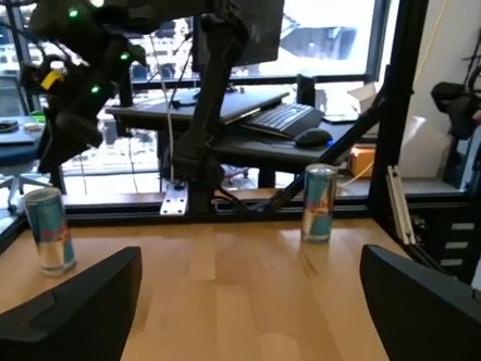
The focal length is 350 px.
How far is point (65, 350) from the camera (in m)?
0.06
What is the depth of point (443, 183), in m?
3.33
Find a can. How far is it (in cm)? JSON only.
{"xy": [44, 201], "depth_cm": 51.4}
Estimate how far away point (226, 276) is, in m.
0.55
